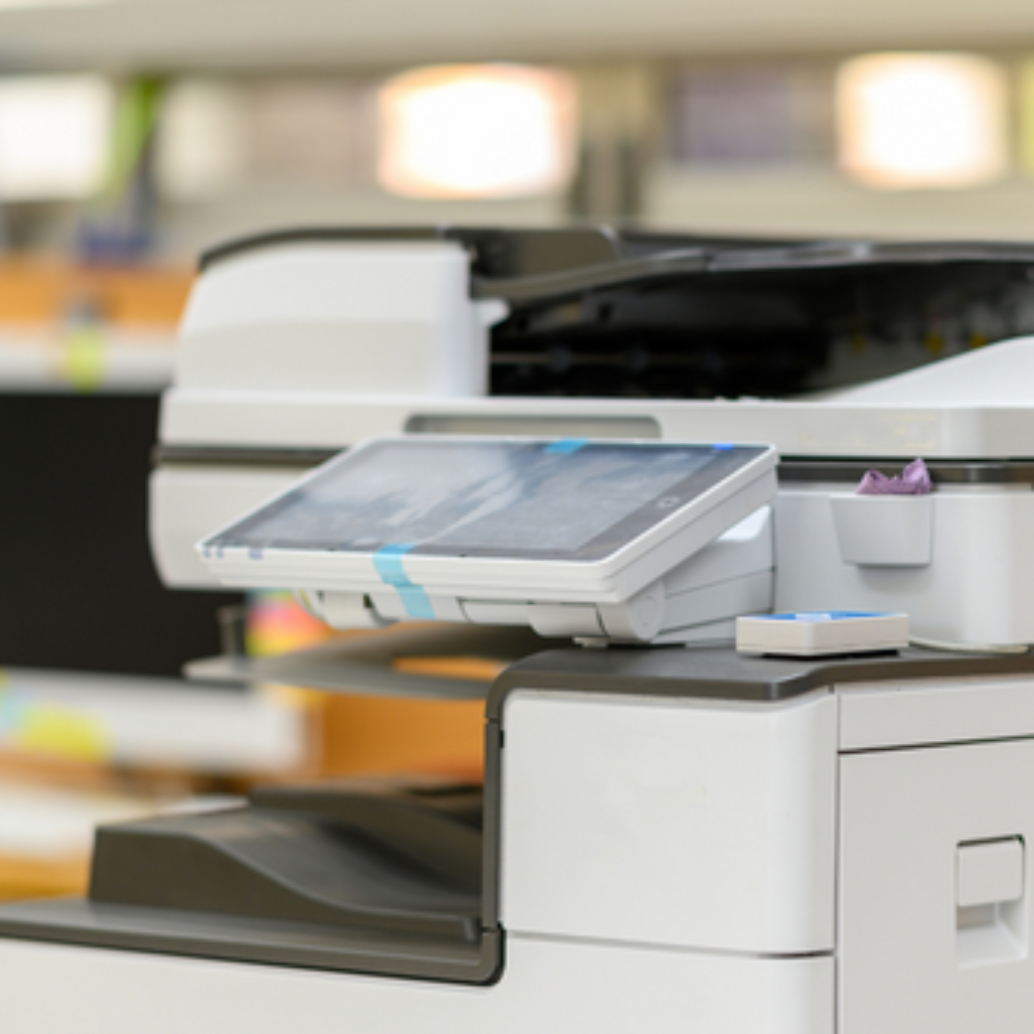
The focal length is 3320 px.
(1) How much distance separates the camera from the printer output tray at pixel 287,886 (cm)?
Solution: 163.2
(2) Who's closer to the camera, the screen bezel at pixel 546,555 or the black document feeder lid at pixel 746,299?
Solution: screen bezel
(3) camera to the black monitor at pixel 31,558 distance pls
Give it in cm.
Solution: 278.4
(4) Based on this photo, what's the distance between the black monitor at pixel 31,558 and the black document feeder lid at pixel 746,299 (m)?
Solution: 1.118
